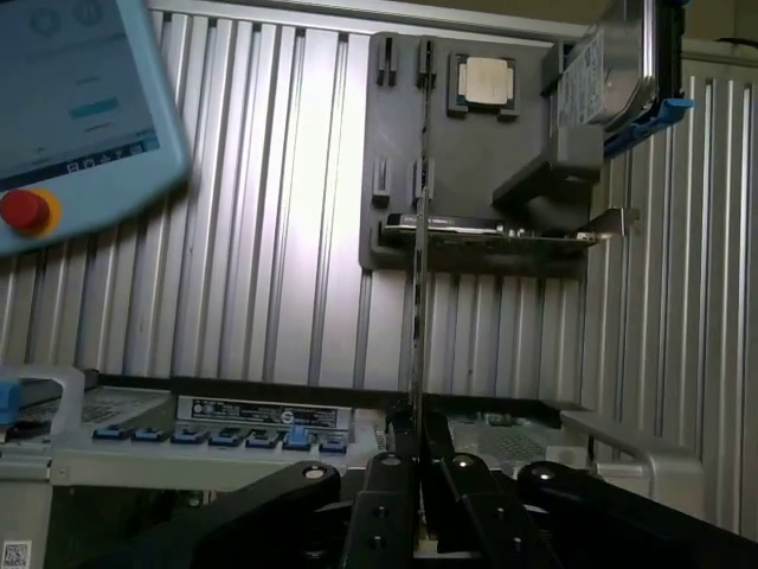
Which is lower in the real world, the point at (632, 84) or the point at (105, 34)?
point at (105, 34)
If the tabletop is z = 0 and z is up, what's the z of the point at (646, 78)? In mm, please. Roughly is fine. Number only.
151
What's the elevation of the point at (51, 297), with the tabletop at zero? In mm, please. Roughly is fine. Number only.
0
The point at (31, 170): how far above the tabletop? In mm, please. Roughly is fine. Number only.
31
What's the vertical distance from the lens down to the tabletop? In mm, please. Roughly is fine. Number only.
409
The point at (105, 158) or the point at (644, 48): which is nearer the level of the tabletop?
point at (105, 158)
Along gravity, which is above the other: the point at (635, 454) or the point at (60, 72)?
point at (635, 454)
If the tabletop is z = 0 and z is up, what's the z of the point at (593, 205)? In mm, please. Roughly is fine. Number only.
0
